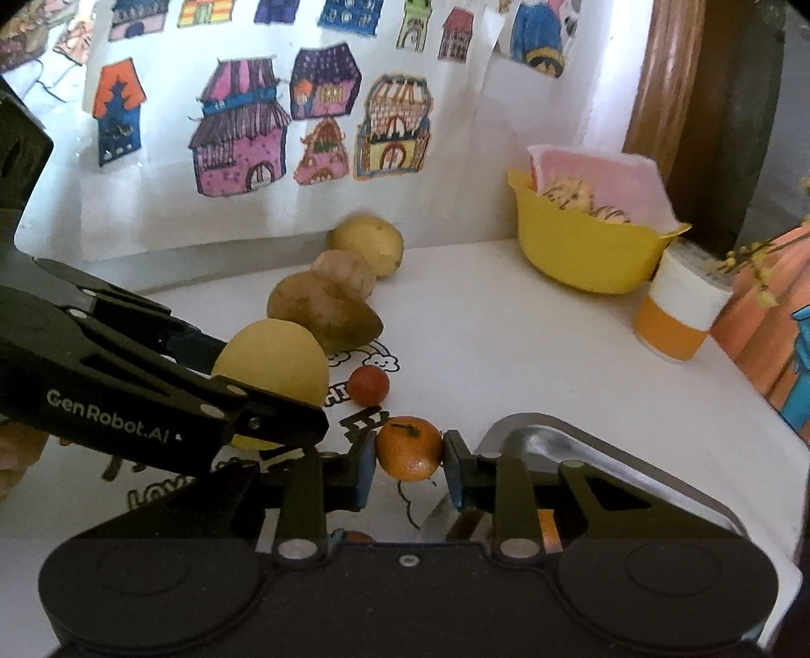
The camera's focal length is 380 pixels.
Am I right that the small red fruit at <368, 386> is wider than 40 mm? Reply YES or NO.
NO
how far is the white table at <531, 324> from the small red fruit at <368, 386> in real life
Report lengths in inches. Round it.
7 in
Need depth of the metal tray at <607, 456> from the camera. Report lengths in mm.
193 mm
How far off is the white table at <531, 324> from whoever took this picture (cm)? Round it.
32 cm
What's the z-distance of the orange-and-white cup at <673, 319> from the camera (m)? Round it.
0.29 m
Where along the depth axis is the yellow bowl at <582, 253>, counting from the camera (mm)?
333 mm
